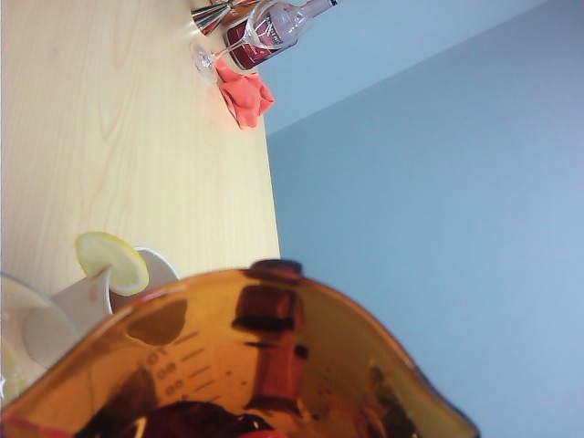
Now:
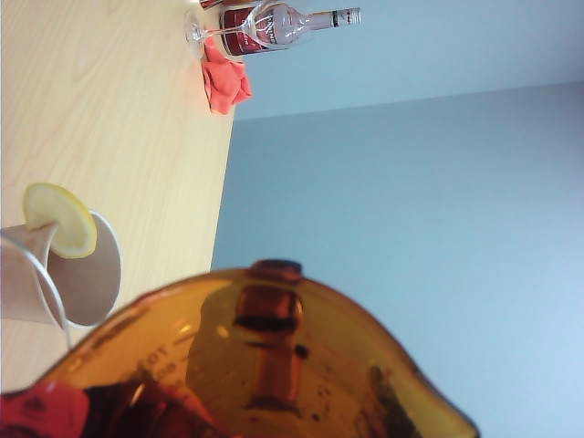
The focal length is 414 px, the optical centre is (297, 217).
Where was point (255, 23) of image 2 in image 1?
[255, 29]
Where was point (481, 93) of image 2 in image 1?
[515, 19]
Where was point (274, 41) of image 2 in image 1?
[279, 41]
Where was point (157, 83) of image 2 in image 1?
[181, 117]
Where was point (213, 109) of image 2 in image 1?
[241, 125]
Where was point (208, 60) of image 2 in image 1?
[223, 81]
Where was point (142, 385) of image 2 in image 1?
on the gripper
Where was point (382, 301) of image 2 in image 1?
[472, 264]
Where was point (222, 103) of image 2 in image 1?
[248, 117]
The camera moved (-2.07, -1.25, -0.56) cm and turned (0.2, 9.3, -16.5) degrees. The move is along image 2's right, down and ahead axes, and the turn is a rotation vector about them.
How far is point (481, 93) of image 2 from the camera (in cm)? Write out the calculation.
Match in image 1: (515, 19)
Lens distortion: small
Without the rotation = (515, 19) rotated by (-0.2, -9.3, 16.5) degrees = (478, 91)
Shift in x = 478 - 481 = -3 px, too small to triangulate
Depth by eye: about 233.2 cm
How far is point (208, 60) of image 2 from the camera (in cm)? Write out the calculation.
Match in image 1: (223, 81)
Lens distortion: small
Without the rotation = (223, 81) rotated by (-0.2, -9.3, 16.5) degrees = (196, 52)
Shift in x = 196 - 208 = -12 px
Pixels from centre = 196 - 297 = -101 px
Depth = (focal length * move right - pixels from centre * move ahead) / shift = (414 * (-2.07) - (-101) * (-0.56)) / (-12) = (-856.98 - 56.56) / (-12) = -913.54 / (-12) = 76.1 cm
